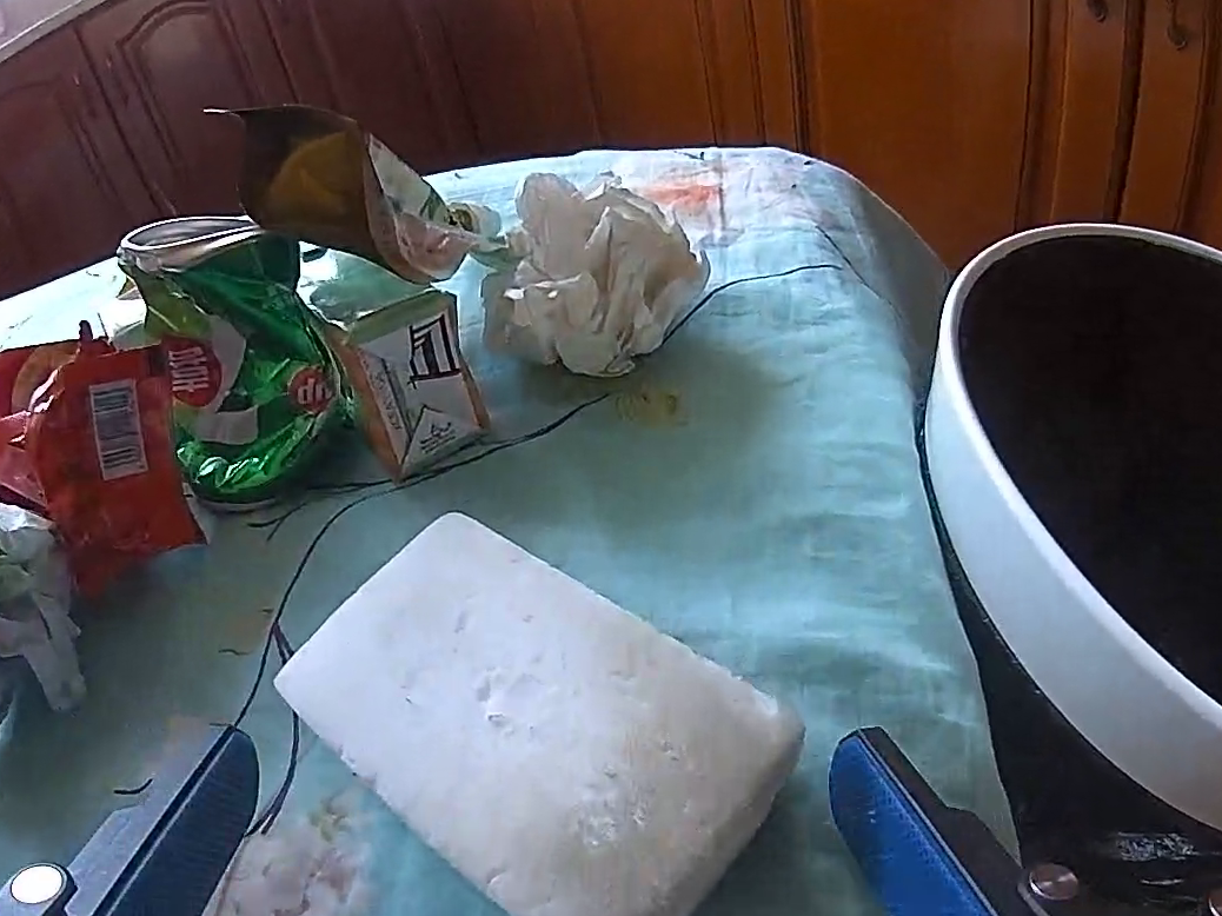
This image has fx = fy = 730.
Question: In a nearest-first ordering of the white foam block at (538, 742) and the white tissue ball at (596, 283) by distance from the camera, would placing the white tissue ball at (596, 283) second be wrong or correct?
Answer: correct

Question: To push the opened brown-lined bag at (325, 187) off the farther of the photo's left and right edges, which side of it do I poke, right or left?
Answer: left

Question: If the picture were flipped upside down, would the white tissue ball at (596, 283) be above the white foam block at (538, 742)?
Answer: no

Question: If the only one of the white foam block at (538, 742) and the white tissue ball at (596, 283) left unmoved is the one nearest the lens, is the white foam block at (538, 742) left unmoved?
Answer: yes

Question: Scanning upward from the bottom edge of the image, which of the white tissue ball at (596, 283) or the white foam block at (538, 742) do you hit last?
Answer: the white tissue ball

